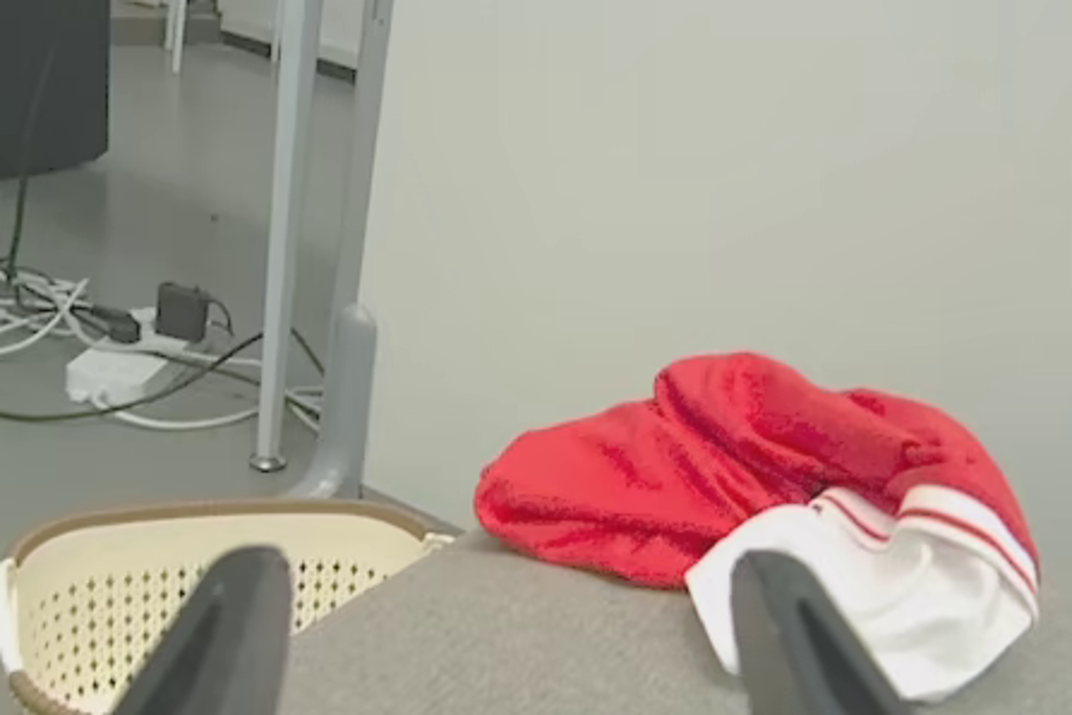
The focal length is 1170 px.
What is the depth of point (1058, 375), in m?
0.744
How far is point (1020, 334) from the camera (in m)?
0.748
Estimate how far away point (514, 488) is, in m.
0.470
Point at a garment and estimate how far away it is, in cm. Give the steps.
Position in the image: (754, 461)
Edge pixels: (512, 445), (1034, 600)
Size in pixels = √((1034 - 512)² + (600 - 445)²) = 545 px
Actual size ≈ 21.3 cm
Depth = focal length × actual size / size in pixels = 1170 × 21.3 / 545 = 45.7 cm
